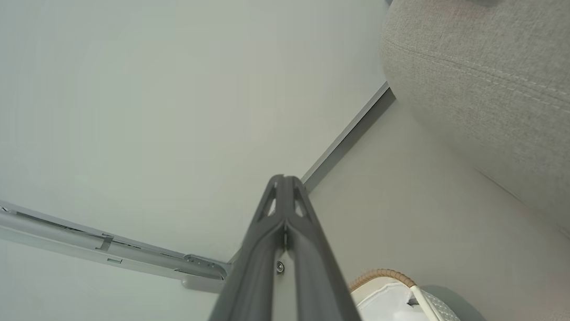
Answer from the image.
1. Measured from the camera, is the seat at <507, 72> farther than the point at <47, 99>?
No.
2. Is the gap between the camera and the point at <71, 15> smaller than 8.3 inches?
No.
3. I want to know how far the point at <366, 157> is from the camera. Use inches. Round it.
About 29 inches.
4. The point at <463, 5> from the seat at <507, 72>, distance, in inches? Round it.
About 3 inches.
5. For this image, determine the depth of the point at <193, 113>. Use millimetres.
About 619 millimetres.
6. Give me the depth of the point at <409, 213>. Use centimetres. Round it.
About 55 centimetres.
